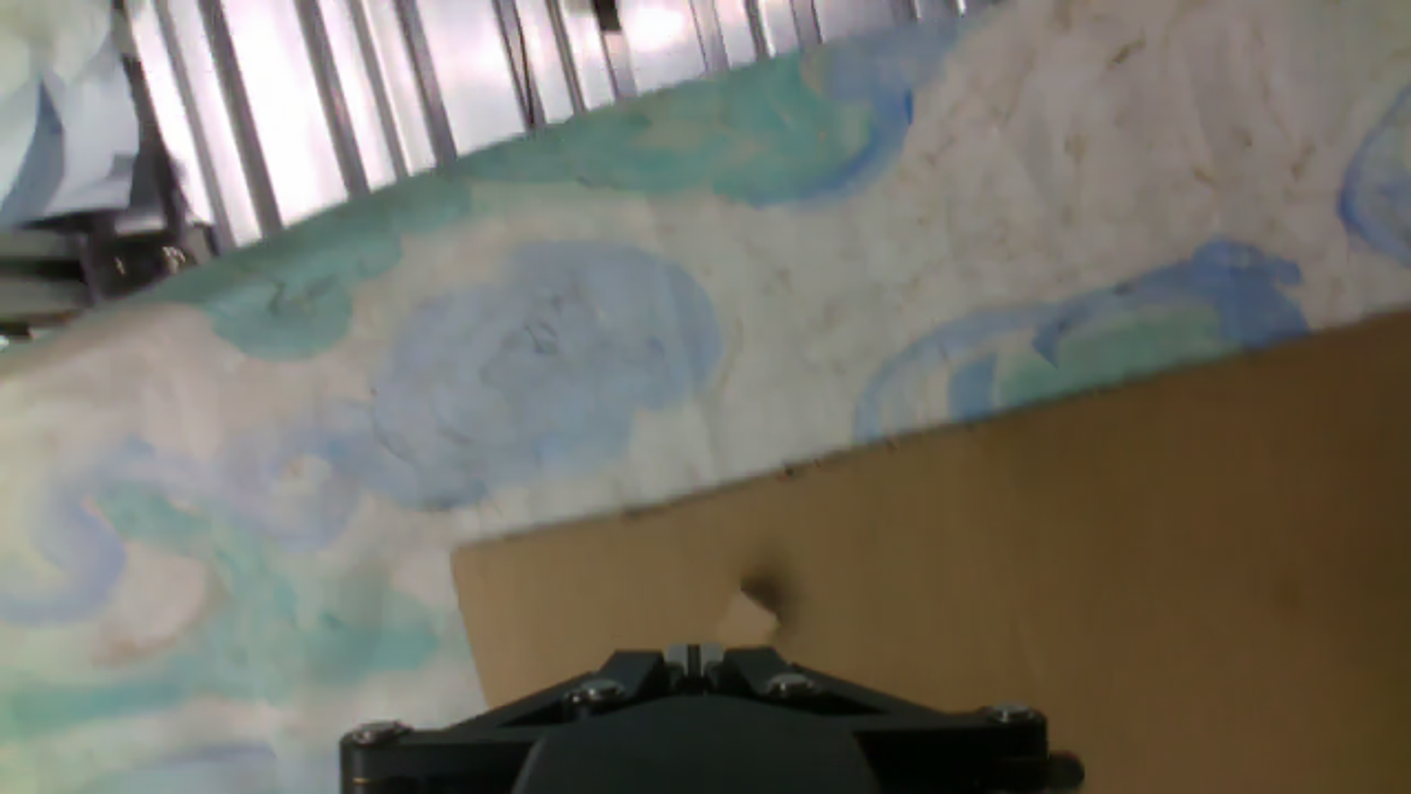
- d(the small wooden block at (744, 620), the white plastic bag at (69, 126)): 32.7cm
